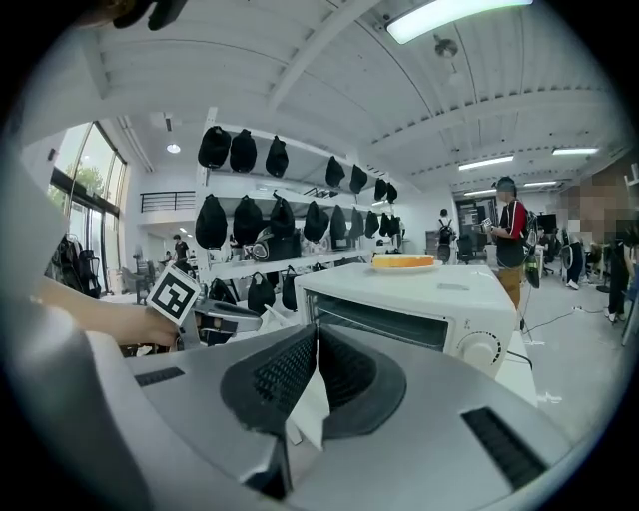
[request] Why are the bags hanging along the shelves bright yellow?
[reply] The bags hanging along the shelves are actually black, not yellow.
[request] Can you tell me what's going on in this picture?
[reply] A fisheye view from behind a gripper shows a white countertop appliance with an orange item on top, in a bright workshop-like room with hanging bags, shelves and several people.
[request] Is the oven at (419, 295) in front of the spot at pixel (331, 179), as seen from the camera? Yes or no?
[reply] Yes.
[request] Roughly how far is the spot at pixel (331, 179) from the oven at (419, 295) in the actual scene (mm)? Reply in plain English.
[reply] Straight-line distance, the spot at pixel (331, 179) to the oven at (419, 295): 1146 millimeters.
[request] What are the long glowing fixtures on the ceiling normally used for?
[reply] Lighting up the room
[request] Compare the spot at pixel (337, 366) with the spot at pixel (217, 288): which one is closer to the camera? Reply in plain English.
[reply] Between the spot at pixel (337, 366) and the spot at pixel (217, 288), the one that comes first in depth is the spot at pixel (337, 366).
